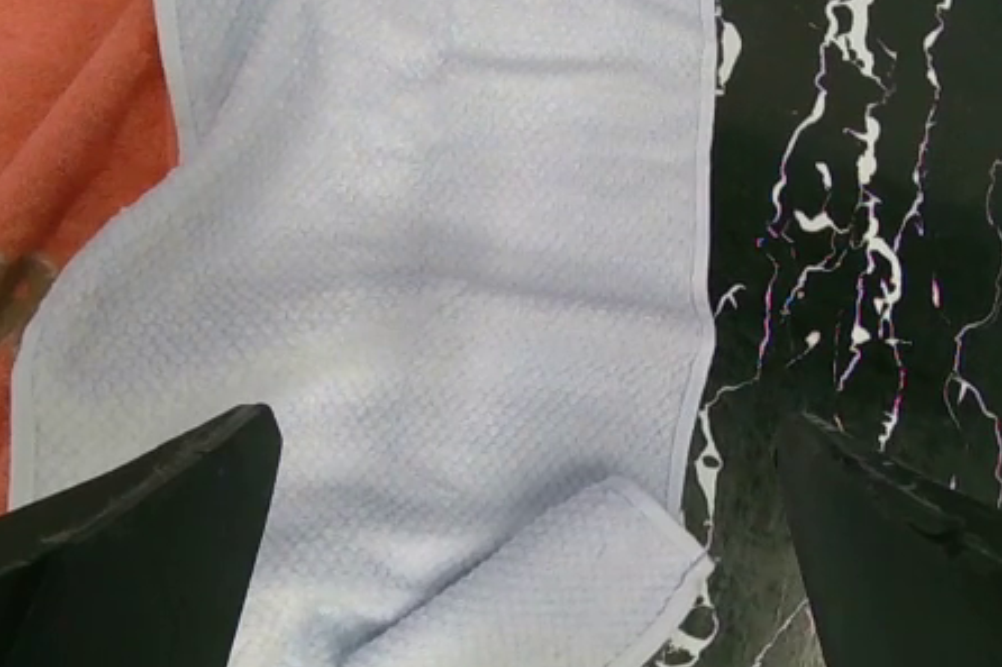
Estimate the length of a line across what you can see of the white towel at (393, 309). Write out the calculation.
Physical size ≈ 22.8 cm
Edge pixels: (43, 306), (708, 312)
Size in the image = √((708 - 43)² + (312 - 306)²) = 665 px
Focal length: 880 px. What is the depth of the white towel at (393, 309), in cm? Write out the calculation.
Depth = focal length · physical size / size in the image = 880 · 22.8 / 665 = 30.2 cm
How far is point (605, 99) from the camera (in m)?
0.344
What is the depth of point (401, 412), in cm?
32.3
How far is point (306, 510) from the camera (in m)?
0.302
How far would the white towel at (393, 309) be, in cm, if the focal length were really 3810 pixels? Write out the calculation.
Depth = focal length · physical size / size in the image = 3810 · 22.8 / 665 = 130.6 cm
